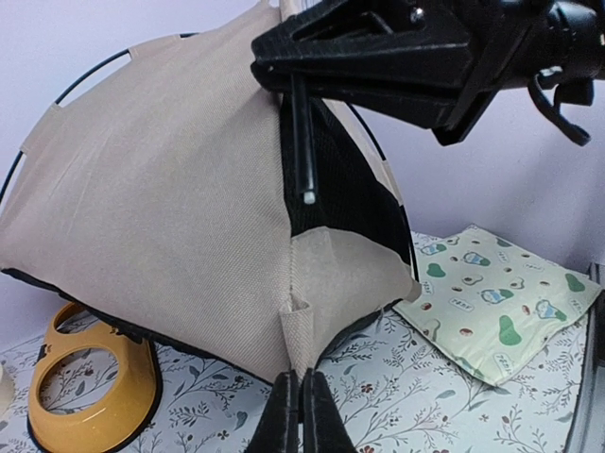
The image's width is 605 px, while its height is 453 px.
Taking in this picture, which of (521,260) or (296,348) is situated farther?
(521,260)

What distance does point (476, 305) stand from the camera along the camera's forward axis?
0.42 meters

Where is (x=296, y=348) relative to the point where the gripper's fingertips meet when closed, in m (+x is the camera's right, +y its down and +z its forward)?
(-0.001, -0.012, 0.003)

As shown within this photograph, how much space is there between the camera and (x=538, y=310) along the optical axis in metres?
0.38

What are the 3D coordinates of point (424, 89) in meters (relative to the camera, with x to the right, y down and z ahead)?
(0.048, -0.051, 0.109)

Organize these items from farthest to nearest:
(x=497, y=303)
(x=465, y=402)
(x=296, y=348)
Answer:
(x=497, y=303) > (x=465, y=402) > (x=296, y=348)

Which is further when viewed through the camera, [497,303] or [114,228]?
[497,303]

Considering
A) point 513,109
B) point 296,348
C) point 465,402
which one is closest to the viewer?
point 296,348

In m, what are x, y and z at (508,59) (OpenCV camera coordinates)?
(0.077, -0.060, 0.092)

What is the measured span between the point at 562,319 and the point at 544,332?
0.172 ft

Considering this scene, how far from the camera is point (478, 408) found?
278 millimetres

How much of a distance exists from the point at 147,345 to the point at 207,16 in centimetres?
67.0

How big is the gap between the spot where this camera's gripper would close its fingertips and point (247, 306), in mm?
38

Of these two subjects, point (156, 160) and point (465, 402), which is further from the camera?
point (465, 402)

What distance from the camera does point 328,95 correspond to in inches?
4.57

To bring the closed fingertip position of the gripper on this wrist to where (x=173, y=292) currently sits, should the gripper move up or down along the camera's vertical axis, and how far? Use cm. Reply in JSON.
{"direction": "up", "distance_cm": 2.1}

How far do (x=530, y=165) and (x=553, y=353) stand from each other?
1.255 feet

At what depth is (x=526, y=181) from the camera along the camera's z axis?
54.7 cm

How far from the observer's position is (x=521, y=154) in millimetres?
538

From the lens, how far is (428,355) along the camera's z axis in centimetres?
37.2

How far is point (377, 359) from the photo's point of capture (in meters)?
0.38

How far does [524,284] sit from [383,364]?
290mm

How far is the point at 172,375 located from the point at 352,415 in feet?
0.79

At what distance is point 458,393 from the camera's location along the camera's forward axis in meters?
0.31

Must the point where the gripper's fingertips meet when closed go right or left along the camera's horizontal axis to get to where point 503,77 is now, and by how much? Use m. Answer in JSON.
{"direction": "right", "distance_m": 0.081}

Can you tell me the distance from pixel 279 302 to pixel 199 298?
3.6 centimetres

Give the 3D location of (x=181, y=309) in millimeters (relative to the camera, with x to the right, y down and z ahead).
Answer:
(-51, 38, 130)
